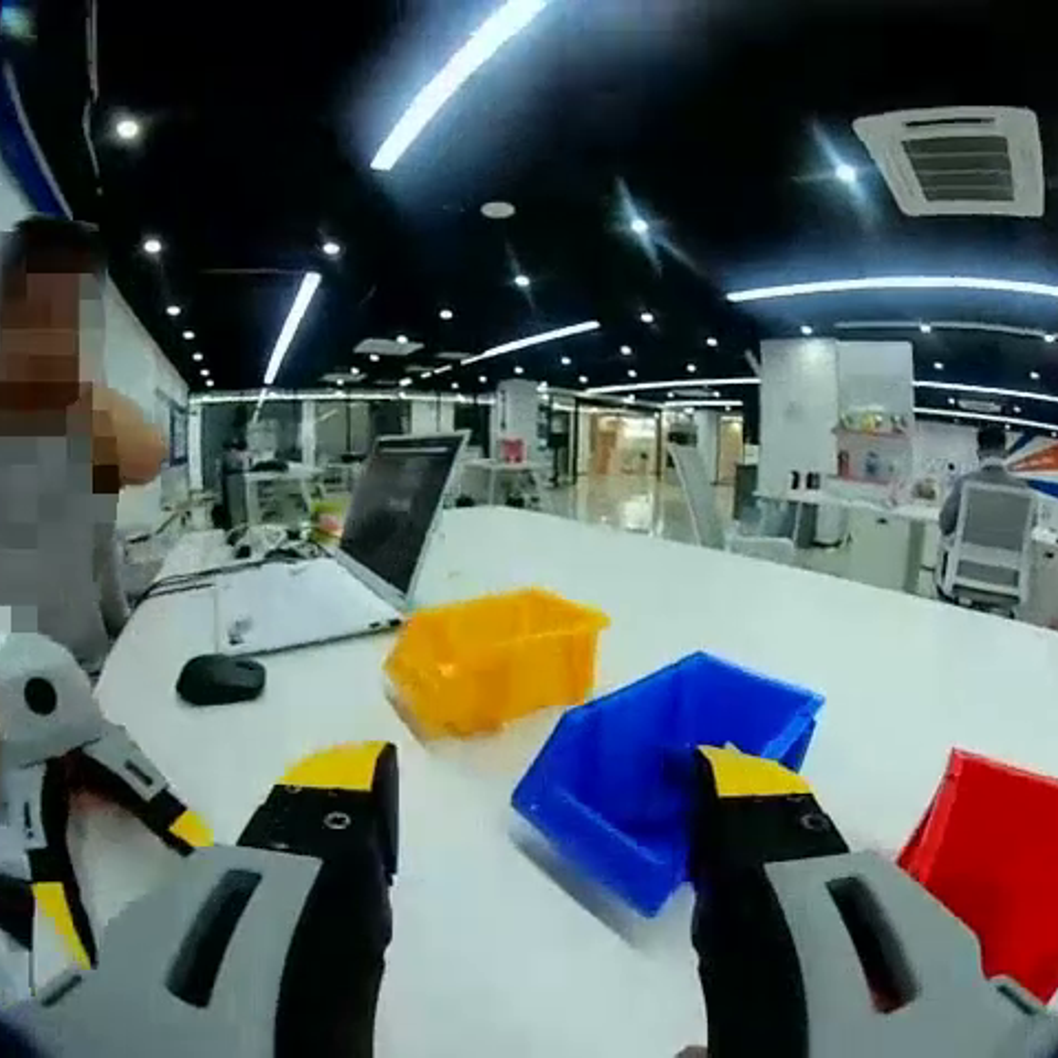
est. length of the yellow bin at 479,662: 7.2 inches
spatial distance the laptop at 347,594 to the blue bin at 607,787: 19.5 inches
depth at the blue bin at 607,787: 10.7 inches
